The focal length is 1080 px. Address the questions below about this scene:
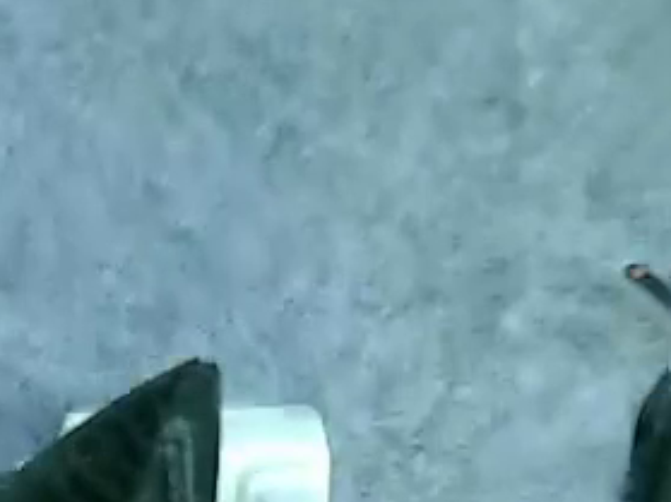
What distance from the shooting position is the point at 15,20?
19.1cm

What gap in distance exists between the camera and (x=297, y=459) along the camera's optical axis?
0.194 m

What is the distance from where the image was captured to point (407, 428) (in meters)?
0.212

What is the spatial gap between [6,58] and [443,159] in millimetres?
81

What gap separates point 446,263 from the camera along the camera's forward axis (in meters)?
0.204

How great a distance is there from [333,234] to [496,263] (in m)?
0.031

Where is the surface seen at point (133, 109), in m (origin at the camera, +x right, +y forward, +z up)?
(-0.037, 0.196, 0.026)

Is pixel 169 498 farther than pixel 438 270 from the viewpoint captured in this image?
No

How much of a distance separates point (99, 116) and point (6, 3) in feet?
0.084

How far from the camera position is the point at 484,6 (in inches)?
7.50

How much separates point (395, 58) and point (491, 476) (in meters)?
0.084

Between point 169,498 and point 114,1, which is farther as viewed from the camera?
point 114,1

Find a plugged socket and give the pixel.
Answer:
(272, 450)

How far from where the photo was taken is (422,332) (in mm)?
207

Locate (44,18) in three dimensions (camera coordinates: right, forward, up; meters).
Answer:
(-0.052, 0.191, 0.042)

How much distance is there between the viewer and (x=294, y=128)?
0.197 m

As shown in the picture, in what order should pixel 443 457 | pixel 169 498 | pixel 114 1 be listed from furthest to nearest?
pixel 443 457 → pixel 114 1 → pixel 169 498

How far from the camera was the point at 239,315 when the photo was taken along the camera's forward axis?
0.206m
